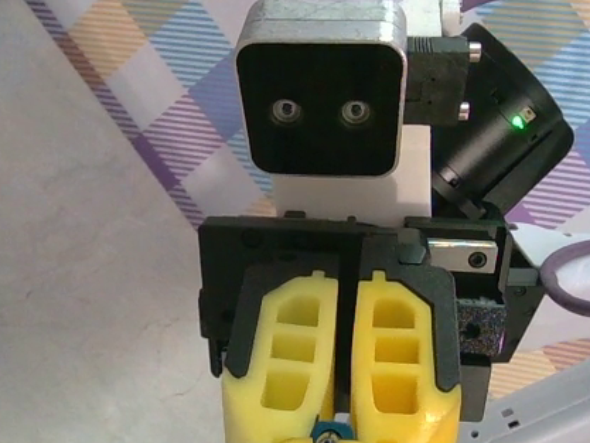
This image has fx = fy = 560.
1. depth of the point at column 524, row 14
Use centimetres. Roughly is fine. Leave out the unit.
67
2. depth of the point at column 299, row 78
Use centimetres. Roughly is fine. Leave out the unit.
14
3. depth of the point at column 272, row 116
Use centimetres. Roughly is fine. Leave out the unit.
15
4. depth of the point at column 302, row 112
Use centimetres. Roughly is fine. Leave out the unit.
15
